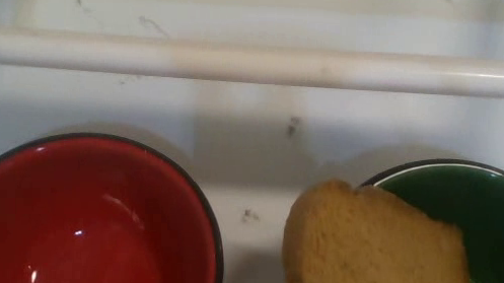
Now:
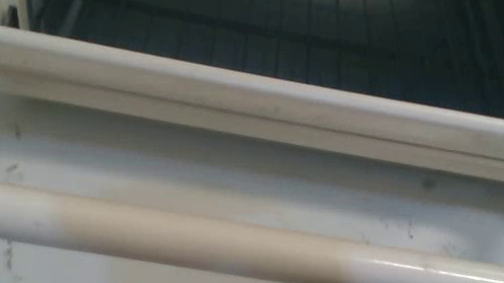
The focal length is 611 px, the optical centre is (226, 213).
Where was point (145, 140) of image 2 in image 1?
out of view
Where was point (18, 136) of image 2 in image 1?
out of view
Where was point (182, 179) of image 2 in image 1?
out of view
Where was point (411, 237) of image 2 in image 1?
out of view
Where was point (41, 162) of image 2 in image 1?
out of view
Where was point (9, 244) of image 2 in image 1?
out of view
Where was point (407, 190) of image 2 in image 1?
out of view
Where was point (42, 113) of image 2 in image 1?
out of view
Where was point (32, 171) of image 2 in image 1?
out of view
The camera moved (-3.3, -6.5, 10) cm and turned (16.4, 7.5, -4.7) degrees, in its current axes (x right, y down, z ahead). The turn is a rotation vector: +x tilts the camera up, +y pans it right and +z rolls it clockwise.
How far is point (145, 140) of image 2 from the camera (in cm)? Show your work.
Match in image 1: out of view, so can't triangulate
Estimated depth ≈ 44.5 cm
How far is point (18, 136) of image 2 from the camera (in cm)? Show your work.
Match in image 1: out of view, so can't triangulate
Estimated depth ≈ 42.6 cm
